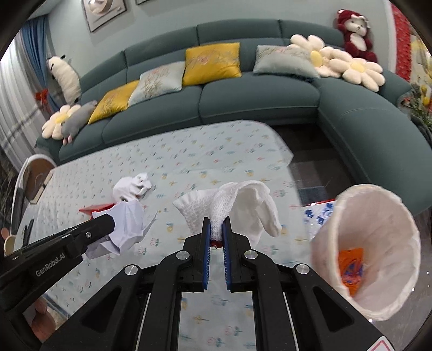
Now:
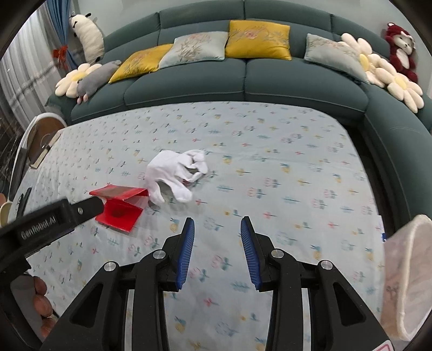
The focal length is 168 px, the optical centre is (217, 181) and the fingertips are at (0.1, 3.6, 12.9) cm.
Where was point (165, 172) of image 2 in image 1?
[124, 190]
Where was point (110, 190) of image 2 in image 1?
[93, 207]
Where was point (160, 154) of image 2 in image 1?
[121, 180]
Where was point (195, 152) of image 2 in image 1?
[142, 174]
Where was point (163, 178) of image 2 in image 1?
[123, 194]
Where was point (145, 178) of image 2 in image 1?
[113, 197]
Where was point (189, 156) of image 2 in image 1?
[138, 177]
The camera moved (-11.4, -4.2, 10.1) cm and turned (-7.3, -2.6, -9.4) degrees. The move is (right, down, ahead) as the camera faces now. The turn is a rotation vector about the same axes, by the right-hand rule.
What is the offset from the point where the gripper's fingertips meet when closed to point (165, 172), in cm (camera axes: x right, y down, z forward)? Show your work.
In image 1: (124, 190)
Lens distortion: too large to triangulate
Depth ≈ 24.1 cm
Right of the camera ≈ -7.6 cm
Down from the camera ≈ -1.4 cm
Offset = (right, down, depth) - fingertips = (-7.6, -1.4, 24.1) - (0.1, 3.6, 12.9) = (-7.7, -5.0, 11.2) cm
Between the fingers? no
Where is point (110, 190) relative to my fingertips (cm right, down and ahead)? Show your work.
In image 1: (93, 207)
Lens distortion: large, but it mostly cancels out here
Without the rotation = (93, 207) rotated by (7.3, 2.6, 9.4) degrees = (104, 166)
Parallax in y = 166 - 190 = -24 px
Pixels from centre = 166 - 181 = -15 px
Depth = (focal length × move down - pixels from centre × move ahead) / parallax = (168 × (-4.2) - (-15) × 10.1) / (-24) = (-705.6 - (-151.5)) / (-24) = -554.1 / (-24) = 23.1 cm
Right of the camera ≈ -17.1 cm
Down from the camera ≈ 1.4 cm
Offset = (right, down, depth) - fingertips = (-17.1, 1.4, 23.1) - (0.1, 3.6, 12.9) = (-17.2, -2.2, 10.2) cm
Between the fingers? no
